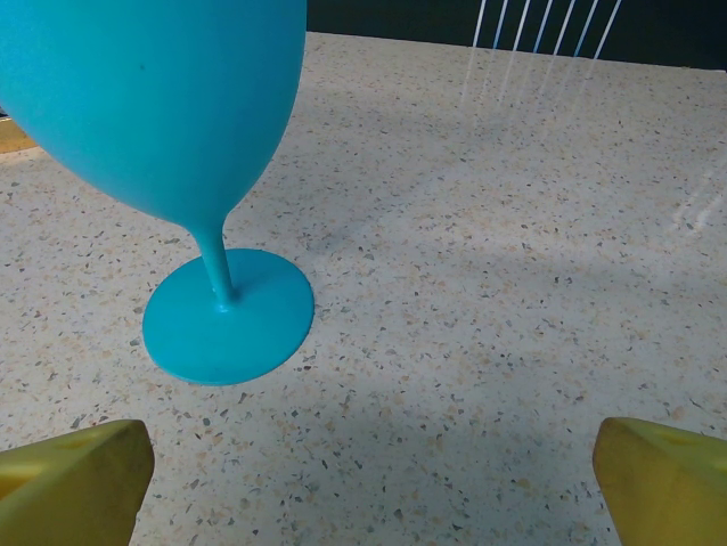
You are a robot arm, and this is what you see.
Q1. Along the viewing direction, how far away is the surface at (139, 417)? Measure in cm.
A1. 16.6 cm

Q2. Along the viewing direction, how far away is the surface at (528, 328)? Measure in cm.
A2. 20.1 cm

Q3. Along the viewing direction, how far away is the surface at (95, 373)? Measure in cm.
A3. 17.7 cm

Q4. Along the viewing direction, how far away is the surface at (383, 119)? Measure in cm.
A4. 31.5 cm

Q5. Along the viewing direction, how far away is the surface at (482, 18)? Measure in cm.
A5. 39.3 cm

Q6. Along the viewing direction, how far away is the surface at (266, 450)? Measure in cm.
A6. 16.0 cm

